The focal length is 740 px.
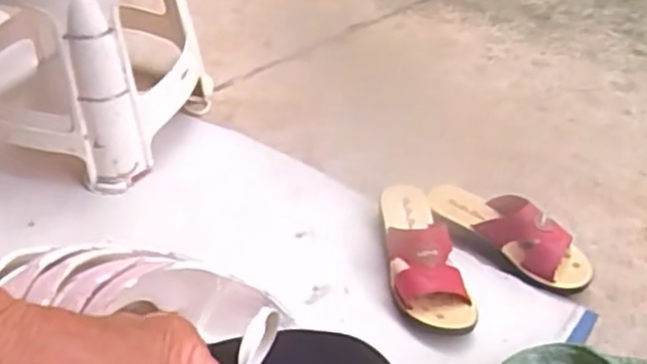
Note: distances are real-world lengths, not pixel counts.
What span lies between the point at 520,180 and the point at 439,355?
33.2cm

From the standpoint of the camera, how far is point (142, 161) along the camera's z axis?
1.024 m

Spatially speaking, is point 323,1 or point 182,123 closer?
point 182,123

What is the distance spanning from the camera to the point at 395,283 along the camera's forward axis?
868mm

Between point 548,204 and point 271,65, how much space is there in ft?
1.715

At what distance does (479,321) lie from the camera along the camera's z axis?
33.66 inches

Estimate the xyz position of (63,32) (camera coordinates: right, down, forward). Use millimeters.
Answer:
(-310, -178, 892)

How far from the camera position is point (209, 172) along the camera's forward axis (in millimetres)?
1060

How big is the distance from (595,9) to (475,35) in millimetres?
279

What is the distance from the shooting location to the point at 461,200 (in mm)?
966

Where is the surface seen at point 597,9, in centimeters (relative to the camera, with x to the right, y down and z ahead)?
(54.3, -34.1, 145.5)

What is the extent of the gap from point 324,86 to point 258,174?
0.821 feet

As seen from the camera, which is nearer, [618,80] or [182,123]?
[182,123]

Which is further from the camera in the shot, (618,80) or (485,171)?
(618,80)

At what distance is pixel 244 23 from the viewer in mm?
1352

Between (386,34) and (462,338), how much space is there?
70.0 cm

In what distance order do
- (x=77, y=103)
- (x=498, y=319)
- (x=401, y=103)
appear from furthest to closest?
(x=401, y=103) → (x=77, y=103) → (x=498, y=319)

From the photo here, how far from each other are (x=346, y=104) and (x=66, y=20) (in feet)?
1.552

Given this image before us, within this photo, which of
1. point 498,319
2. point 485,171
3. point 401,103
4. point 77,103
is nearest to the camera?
point 498,319

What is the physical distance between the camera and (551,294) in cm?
89.2

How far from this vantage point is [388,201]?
0.953m

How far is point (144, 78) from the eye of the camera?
4.122ft

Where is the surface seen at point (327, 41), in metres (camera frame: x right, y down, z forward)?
(0.007, -0.253, 1.336)
